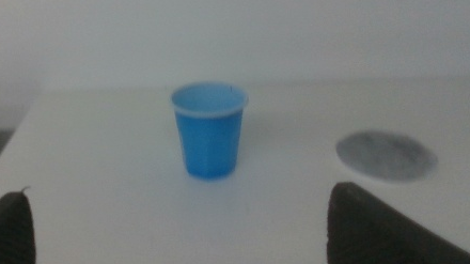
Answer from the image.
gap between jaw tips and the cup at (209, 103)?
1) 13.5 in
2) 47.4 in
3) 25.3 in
1
